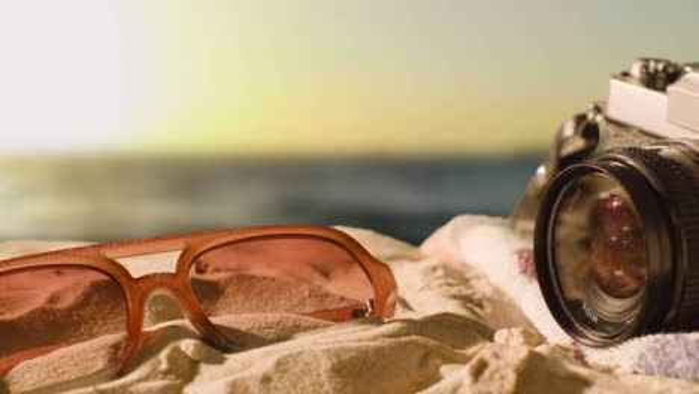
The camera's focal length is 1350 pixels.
**How far off is the lens glass element at pixel (599, 252) from whoever took this picture?**
Approximately 44.9 cm.

**Report the depth value at the sunglasses lens at pixel (278, 276).**
Approximately 46.0 cm.

**If I'm looking through this camera, how far away is the sunglasses nose bridge at pixel (159, 284)?**
Approximately 42.6 cm.

**I want to know how far the sunglasses lens at pixel (278, 276) is from the lens glass element at pixel (599, 252).**
Approximately 10.8 cm.

**Distance between the sunglasses nose bridge at pixel (159, 284) and the spot at pixel (451, 332) please**
Approximately 9.5 cm.

**What depth would a depth sensor at the camera report for the spot at pixel (560, 248)?**
Approximately 45.8 cm.

**Find the depth of the spot at pixel (30, 315).**
Approximately 42.1 cm.

**depth from camera for the spot at pixel (683, 151)**
Approximately 42.6 cm.

